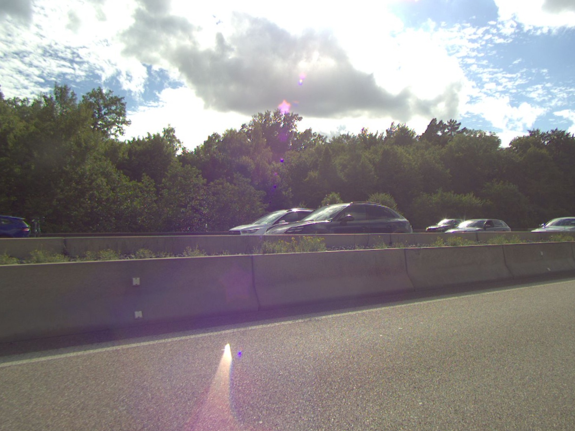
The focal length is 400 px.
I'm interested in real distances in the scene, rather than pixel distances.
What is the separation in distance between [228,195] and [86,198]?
539 inches

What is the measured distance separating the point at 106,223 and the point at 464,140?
68285 millimetres

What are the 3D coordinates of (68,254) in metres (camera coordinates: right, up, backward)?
(-3.07, -0.53, -5.45)

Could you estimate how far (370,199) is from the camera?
158 ft

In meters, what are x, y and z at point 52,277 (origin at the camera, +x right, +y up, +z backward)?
(-2.86, -0.72, -4.72)

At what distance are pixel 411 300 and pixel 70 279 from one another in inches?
207

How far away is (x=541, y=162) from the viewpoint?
81241 millimetres

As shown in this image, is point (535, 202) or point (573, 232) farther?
point (535, 202)

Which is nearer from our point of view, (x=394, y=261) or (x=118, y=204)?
(x=394, y=261)

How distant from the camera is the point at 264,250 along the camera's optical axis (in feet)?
21.8

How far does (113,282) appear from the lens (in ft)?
16.7

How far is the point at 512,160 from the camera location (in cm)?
7968

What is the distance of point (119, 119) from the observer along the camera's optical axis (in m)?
65.1

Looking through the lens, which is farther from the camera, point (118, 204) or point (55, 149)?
point (118, 204)

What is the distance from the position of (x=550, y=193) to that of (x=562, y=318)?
90604 mm

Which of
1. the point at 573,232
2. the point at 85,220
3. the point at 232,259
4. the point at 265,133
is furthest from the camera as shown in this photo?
the point at 265,133

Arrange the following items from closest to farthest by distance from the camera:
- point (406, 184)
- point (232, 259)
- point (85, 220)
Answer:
1. point (232, 259)
2. point (85, 220)
3. point (406, 184)

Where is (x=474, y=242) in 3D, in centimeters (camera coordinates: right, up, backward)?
(436, -60, -963)

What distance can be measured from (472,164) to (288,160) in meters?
34.1

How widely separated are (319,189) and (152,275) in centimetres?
4986

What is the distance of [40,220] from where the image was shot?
54.8 ft

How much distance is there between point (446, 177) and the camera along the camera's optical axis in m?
68.2

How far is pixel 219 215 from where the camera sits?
38.4 metres
